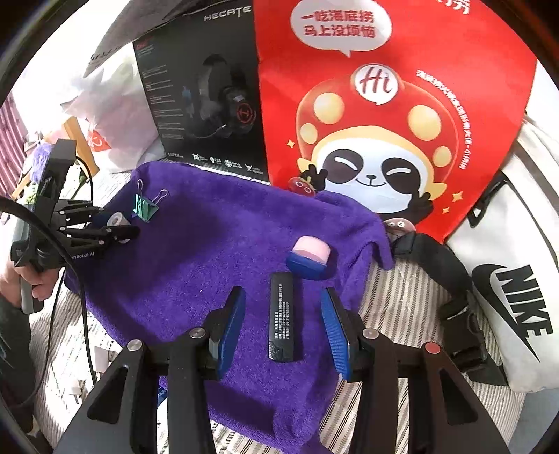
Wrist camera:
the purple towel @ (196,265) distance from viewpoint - 21 cm
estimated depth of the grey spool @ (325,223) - not in frame
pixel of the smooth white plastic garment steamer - not in frame
